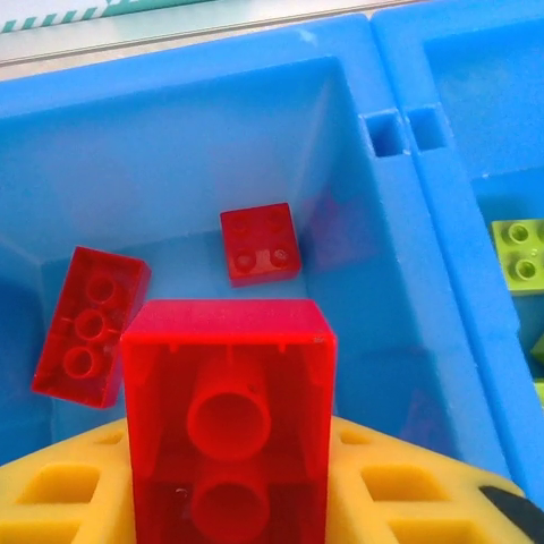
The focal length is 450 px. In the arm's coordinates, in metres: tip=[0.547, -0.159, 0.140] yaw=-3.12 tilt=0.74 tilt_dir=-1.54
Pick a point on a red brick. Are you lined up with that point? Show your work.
Red brick: pixel (228, 380)
Going straight down, the gripper lands at: (230, 441)
Gap right in the picture ~ -0.001 m
Gap up in the picture ~ 0.011 m
Picture right, in the arm's axes = (cos(yaw), sin(yaw)) = (cos(-3.12), sin(-3.12)) = (-1.000, -0.022)
Picture up, in the arm's axes = (-sin(yaw), cos(yaw)) = (0.022, -1.000)
Move = gap right * picture right + gap up * picture up = -0.001 * (-1.000, -0.022) + 0.011 * (0.022, -1.000) = (0.001, -0.011) m
New position = tip + move = (0.547, -0.159) + (0.001, -0.011) = (0.548, -0.170) m
Distance to move = sqrt(0.001**2 + (-0.011)**2) = 0.011 m
Lined up (within 0.02 m)? 0.011 < 0.02, so yes
